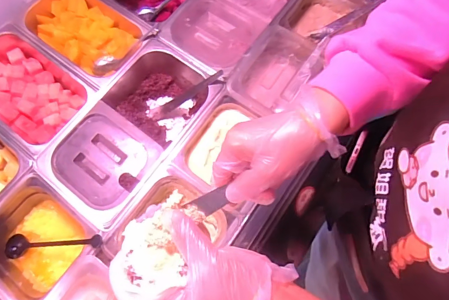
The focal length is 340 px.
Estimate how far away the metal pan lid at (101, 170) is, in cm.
57.7
